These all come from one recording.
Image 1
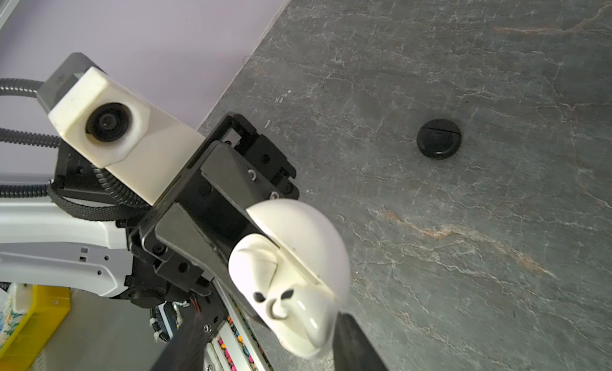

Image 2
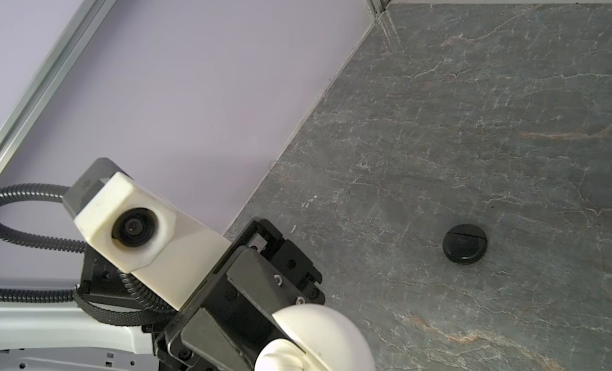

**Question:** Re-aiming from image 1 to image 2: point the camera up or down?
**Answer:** Up.

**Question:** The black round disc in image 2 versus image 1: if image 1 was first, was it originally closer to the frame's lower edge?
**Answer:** No.

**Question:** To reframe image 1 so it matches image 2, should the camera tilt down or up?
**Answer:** Up.

